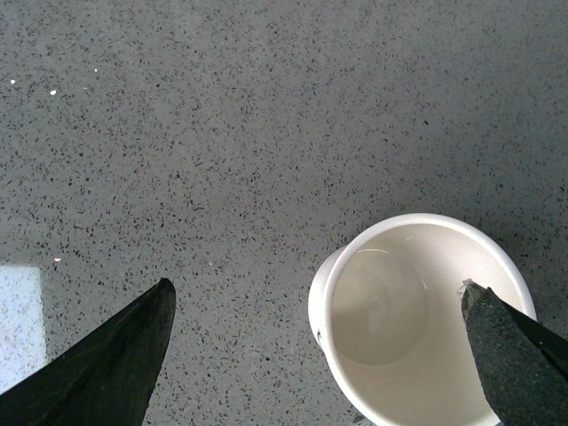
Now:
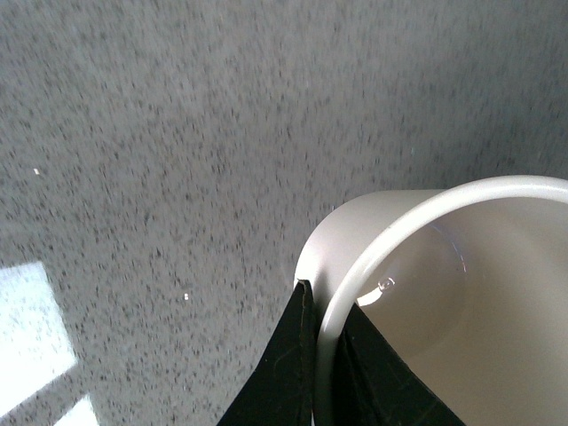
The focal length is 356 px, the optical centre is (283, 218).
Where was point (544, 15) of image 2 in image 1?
[552, 28]
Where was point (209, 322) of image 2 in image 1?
[214, 245]
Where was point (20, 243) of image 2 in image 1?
[56, 146]
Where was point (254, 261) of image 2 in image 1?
[265, 195]
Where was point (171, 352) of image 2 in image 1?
[172, 268]
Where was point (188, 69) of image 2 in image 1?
[234, 27]
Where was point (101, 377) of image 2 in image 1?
[101, 281]
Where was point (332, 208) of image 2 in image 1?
[345, 159]
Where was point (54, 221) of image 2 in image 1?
[91, 132]
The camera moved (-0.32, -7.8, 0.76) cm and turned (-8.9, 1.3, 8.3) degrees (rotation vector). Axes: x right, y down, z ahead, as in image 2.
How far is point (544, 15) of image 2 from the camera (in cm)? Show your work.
Match in image 1: (552, 28)
Lens distortion: small
With the camera's turn undone = (552, 28) rotated by (8.9, -1.3, -8.3) degrees = (532, -88)
Parallax in y = -88 - 15 = -103 px
Pixels from centre = -88 - 218 = -306 px
Depth = (focal length · move down - pixels from centre · move ahead) / parallax = (356 · (-7.8) - (-306) · 0.76) / (-103) = (-2776.8 - (-232.56)) / (-103) = -2544.24 / (-103) = 24.7 cm
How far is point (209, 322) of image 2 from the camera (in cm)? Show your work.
Match in image 1: (214, 245)
Lens distortion: small
With the camera's turn undone = (214, 245) rotated by (8.9, -1.3, -8.3) degrees = (206, 200)
Parallax in y = 200 - 322 = -122 px
Pixels from centre = 200 - 218 = -18 px
Depth = (focal length · move down - pixels from centre · move ahead) / parallax = (356 · (-7.8) - (-18) · 0.76) / (-122) = (-2776.8 - (-13.68)) / (-122) = -2763.12 / (-122) = 22.6 cm
